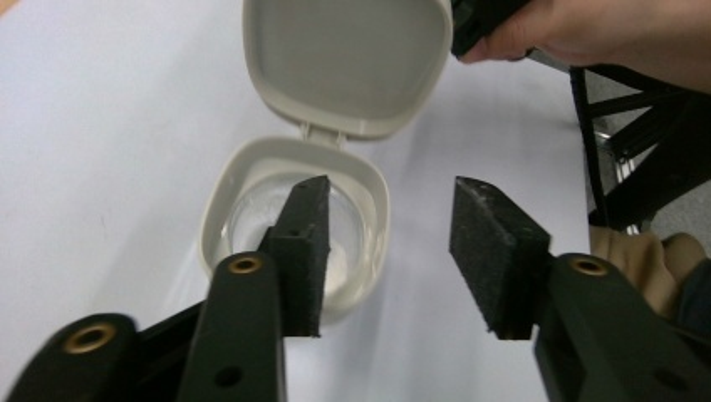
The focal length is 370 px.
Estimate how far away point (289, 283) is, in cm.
7.8
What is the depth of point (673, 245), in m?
0.360
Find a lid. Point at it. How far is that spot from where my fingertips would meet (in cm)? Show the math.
Where the fingertips would meet: pixel (387, 207), depth: about 11.2 cm
Lid: pixel (346, 56), depth: about 14.1 cm
Forward = object depth - fingertip depth = 14.1 - 11.2 = 2.9 cm
Right of the fingertips: about -1.3 cm
Down from the fingertips: about -5.8 cm
Straight-line distance = sqrt(forward^2 + right^2 + down^2) = sqrt(2.9^2 + (-1.3)^2 + (-5.8)^2) = 6.6 cm
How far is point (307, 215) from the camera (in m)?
0.085
